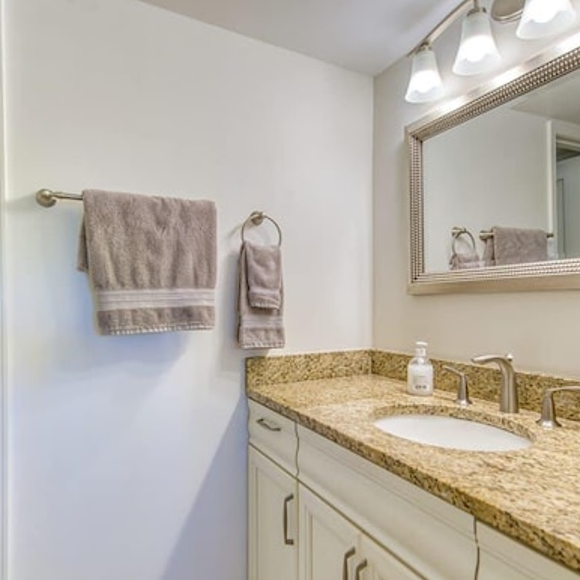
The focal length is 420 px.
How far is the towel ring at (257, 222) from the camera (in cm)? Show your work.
Opposite edges: (239, 232), (282, 232)
Real size ≈ 15.3 cm
Size in pixels = 282 − 239 = 43 px
Depth = focal length × real size ÷ size in pixels = 420 × 15.3 ÷ 43 = 149.4 cm
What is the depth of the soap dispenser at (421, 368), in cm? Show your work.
Opposite edges: (420, 340), (420, 395)
Real size ≈ 18.0 cm
Size in pixels = 395 − 340 = 55 px
Depth = focal length × real size ÷ size in pixels = 420 × 18.0 ÷ 55 = 137.5 cm
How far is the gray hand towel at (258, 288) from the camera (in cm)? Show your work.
Opposite edges: (260, 243), (260, 349)
Real size ≈ 36.5 cm
Size in pixels = 349 − 243 = 106 px
Depth = focal length × real size ÷ size in pixels = 420 × 36.5 ÷ 106 = 144.6 cm
